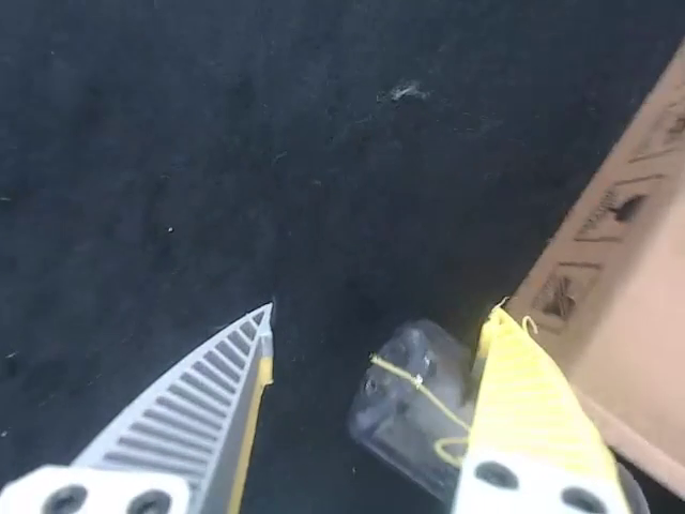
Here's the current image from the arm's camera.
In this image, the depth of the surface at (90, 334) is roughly 15.7 centimeters.
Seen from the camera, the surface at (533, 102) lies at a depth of 17.2 centimeters.
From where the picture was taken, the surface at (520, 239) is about 16.9 centimeters away.
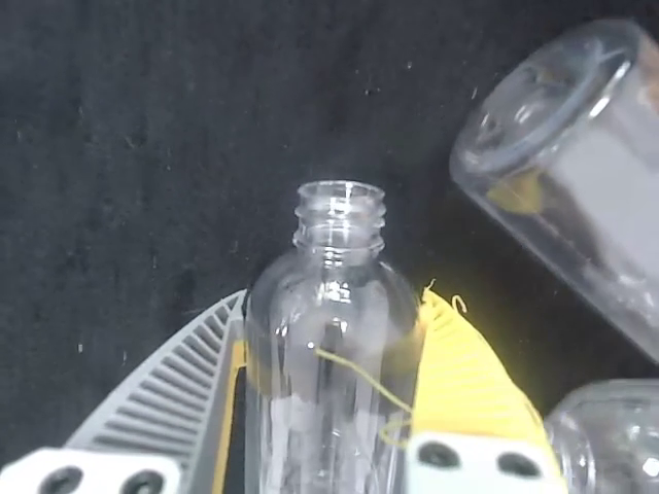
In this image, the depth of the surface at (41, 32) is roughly 10.0 centimeters.
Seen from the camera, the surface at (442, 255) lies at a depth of 12.0 centimeters.
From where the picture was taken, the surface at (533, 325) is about 12.9 centimeters away.
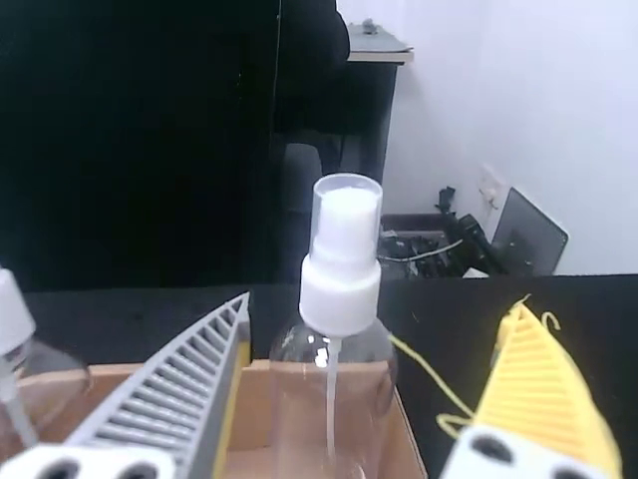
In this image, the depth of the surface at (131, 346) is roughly 27.9 centimeters.
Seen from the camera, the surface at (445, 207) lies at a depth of 159.4 centimeters.
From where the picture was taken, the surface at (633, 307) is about 31.3 centimeters away.
